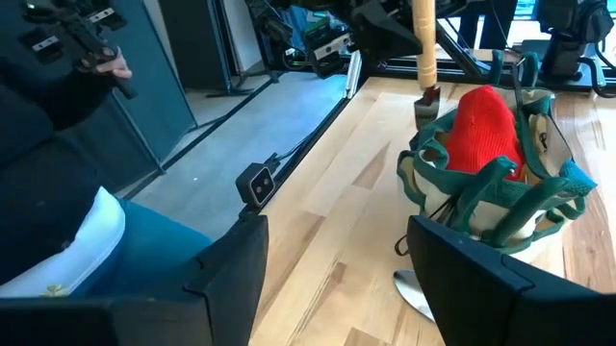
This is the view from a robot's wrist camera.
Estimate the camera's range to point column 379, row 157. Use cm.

50.2 centimeters

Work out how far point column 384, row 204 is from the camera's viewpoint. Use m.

0.426 meters

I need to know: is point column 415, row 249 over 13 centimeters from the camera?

No

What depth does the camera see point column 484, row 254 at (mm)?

74 millimeters

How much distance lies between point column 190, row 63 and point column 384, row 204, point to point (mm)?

2797 millimeters

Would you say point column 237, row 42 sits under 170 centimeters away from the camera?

No

